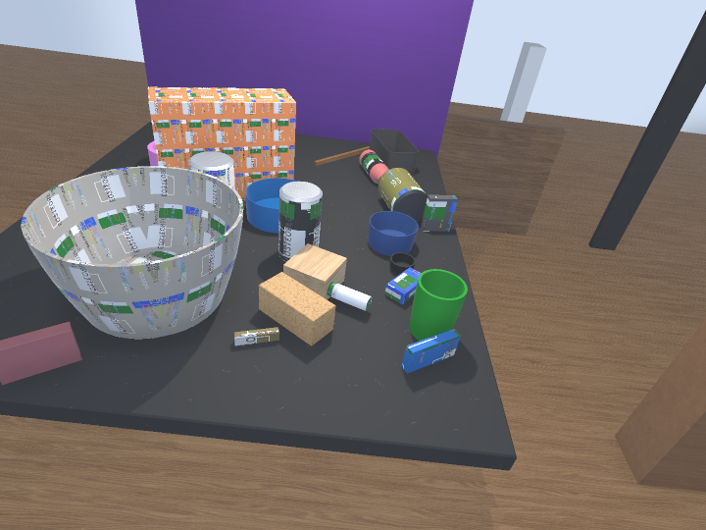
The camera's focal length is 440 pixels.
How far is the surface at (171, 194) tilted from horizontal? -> 79°
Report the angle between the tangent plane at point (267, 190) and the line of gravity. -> 2°
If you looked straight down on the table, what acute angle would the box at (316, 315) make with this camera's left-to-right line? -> 39°
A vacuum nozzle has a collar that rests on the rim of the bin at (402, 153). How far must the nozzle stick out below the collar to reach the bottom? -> 58 mm
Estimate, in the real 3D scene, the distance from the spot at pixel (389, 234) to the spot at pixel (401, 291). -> 185 mm
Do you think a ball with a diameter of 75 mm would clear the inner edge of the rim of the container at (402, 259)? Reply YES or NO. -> NO
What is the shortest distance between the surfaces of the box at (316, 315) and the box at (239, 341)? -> 16 mm
